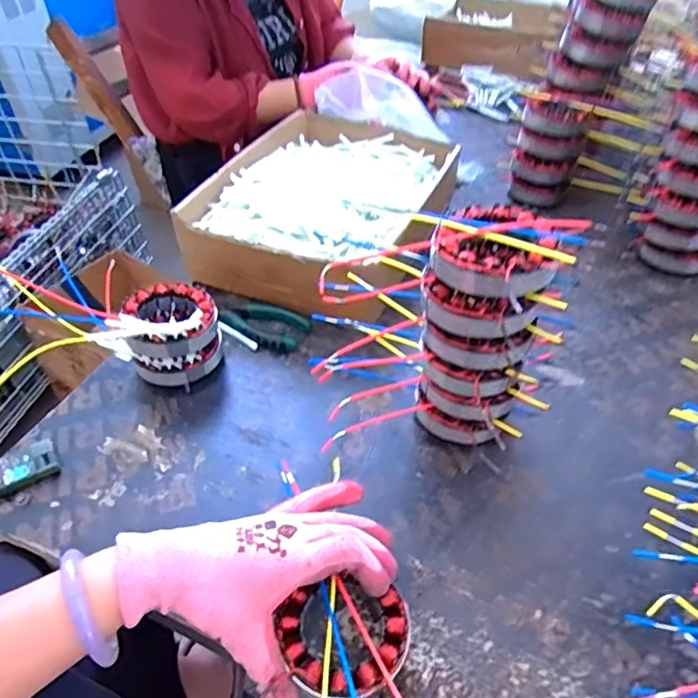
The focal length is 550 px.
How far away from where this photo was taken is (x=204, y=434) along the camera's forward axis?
0.503 m

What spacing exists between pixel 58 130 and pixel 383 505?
4.603 ft

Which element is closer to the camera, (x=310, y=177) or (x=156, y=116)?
(x=310, y=177)

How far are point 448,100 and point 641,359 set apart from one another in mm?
653

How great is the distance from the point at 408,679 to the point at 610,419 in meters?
0.302

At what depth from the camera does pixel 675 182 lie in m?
0.632

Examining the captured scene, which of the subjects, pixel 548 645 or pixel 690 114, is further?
pixel 690 114

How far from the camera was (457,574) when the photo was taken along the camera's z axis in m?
0.410

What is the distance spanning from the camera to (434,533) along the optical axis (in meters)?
0.433

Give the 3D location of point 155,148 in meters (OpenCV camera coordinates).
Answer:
(-0.374, -0.385, 1.087)

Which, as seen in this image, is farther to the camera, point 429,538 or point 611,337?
point 611,337

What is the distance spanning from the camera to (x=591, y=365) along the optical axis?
22.33 inches

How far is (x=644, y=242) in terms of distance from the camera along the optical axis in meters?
0.686

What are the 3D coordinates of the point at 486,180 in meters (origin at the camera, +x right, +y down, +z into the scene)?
(0.206, -0.252, 0.841)

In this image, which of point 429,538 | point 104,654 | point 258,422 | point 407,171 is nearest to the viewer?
point 104,654

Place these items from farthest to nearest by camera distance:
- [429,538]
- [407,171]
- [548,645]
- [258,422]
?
1. [407,171]
2. [258,422]
3. [429,538]
4. [548,645]

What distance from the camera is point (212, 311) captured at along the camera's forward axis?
523 mm

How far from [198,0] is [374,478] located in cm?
80.2

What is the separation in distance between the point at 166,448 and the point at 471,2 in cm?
118.6

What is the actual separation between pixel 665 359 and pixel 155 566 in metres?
0.531

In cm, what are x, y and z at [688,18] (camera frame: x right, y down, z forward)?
(50.4, -48.8, 84.0)

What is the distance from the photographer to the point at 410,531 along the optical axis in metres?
0.434

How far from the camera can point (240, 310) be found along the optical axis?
0.604 meters
